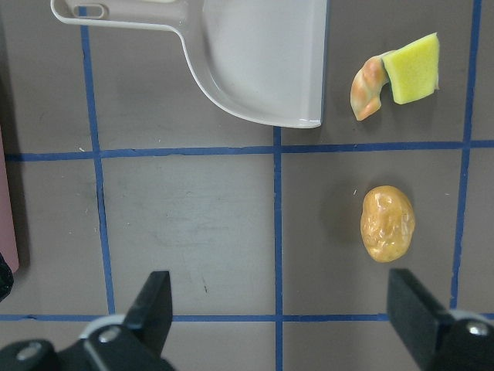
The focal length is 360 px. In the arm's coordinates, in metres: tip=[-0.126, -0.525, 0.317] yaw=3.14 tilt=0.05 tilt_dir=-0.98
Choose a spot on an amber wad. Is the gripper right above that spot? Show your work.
Amber wad: pixel (387, 222)
Where the gripper would land: (273, 173)
Offset right in the picture ≈ 0.135 m
Offset up in the picture ≈ -0.056 m
Picture right, in the arm's axes = (cos(yaw), sin(yaw)) = (cos(3.14), sin(3.14)) = (-1.000, 0.002)
Picture up, in the arm's axes = (-sin(yaw), cos(yaw)) = (-0.002, -1.000)
Move = offset right × picture right + offset up × picture up = 0.135 × (-1.000, 0.002) + (-0.056) × (-0.002, -1.000) = (-0.135, 0.056) m
Goal = tip + move = (-0.126, -0.525) + (-0.135, 0.056) = (-0.261, -0.469) m
Length of the move = √((-0.135)² + 0.056²) = 0.146 m
Lined up (within 0.02 m)? 0.146 ≥ 0.02, so no
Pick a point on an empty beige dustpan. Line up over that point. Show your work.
Empty beige dustpan: pixel (262, 53)
Where the gripper would land: (273, 173)
Offset right in the picture ≈ -0.013 m
Offset up in the picture ≈ 0.150 m
Picture right, in the arm's axes = (cos(yaw), sin(yaw)) = (cos(3.14), sin(3.14)) = (-1.000, 0.002)
Picture up, in the arm's axes = (-sin(yaw), cos(yaw)) = (-0.002, -1.000)
Move = offset right × picture right + offset up × picture up = -0.013 × (-1.000, 0.002) + 0.150 × (-0.002, -1.000) = (0.013, -0.150) m
Goal = tip + move = (-0.126, -0.525) + (0.013, -0.150) = (-0.113, -0.675) m
Length of the move = √(0.013² + (-0.150)²) = 0.151 m
Lined up before moving (within 0.02 m)? 0.151 ≥ 0.02, so no
